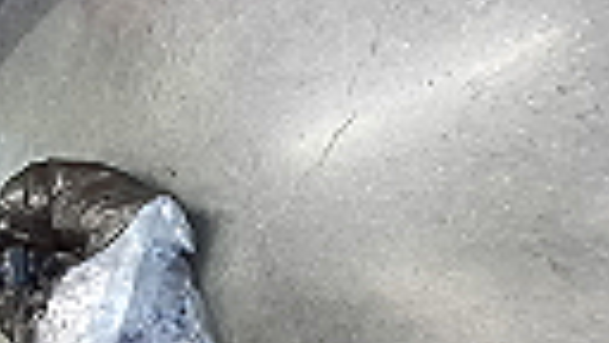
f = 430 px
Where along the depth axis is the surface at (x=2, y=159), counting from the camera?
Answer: 89 centimetres.
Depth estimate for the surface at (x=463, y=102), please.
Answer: 40 centimetres.
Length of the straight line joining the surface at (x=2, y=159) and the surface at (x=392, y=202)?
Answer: 87 centimetres.
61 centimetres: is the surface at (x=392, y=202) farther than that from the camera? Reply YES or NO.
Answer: NO.
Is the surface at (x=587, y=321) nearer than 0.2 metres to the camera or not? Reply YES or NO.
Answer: NO.
